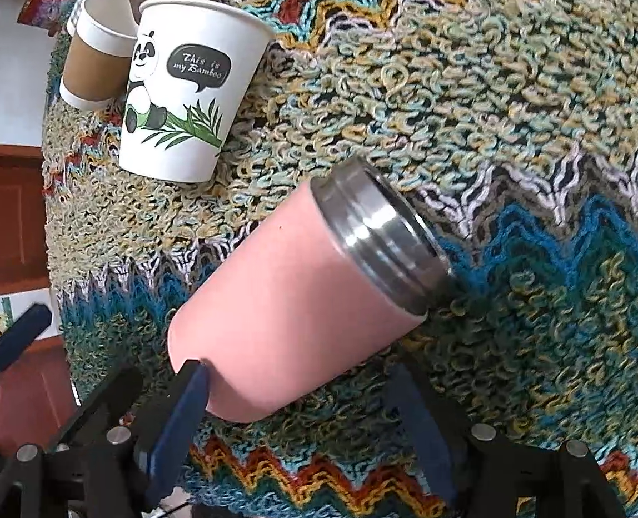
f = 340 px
(1) i need the depth for point (474, 76)
[A] 0.039 meters
[B] 0.123 meters
[C] 0.219 meters
[D] 0.069 meters
Solution: B
(2) So how far away from us is point (245, 274) in this picture?
[A] 0.067 meters
[B] 0.182 meters
[C] 0.040 meters
[D] 0.110 meters
Solution: D
(3) in the picture how much farther away point (526, 422) is than point (151, 418)
[A] 0.023 meters
[B] 0.046 meters
Solution: B
(4) In terms of distance to the camera, which is greater: point (282, 52) or point (238, 297)?
[A] point (238, 297)
[B] point (282, 52)
Solution: B
(5) Estimate the camera's range to point (125, 304).
[A] 0.444 meters
[B] 0.129 meters
[C] 0.239 meters
Solution: C
(6) Estimate the real-world distance between point (526, 422) and point (151, 418).
[A] 0.079 meters
[B] 0.150 meters
Solution: B
(7) Can you estimate how far point (125, 304) is from point (245, 274)?
[A] 0.101 meters
[B] 0.339 meters
[C] 0.622 meters
[D] 0.185 meters
Solution: D
